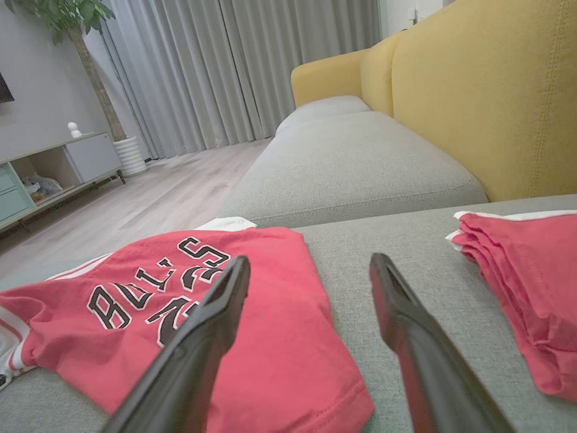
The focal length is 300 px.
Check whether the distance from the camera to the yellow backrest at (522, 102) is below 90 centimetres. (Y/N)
Y
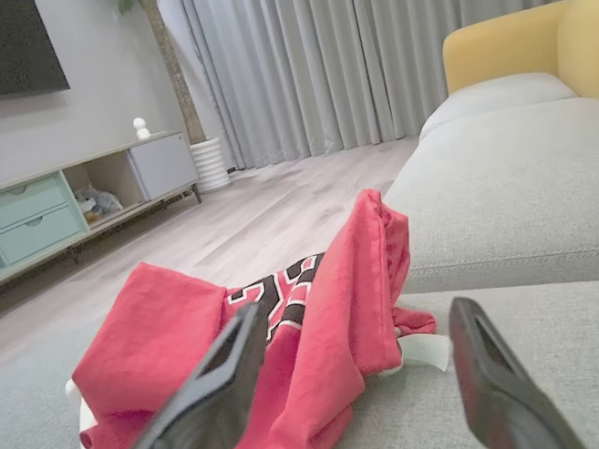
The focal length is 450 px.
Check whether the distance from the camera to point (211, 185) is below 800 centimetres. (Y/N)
Y
